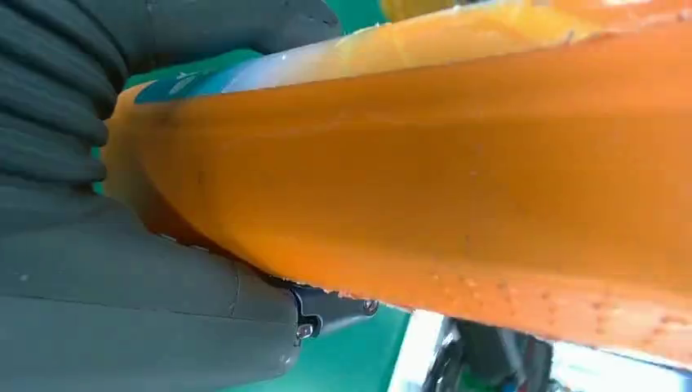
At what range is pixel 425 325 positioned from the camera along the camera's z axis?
0.726 metres

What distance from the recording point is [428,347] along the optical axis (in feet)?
2.375

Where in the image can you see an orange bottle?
[457,188]
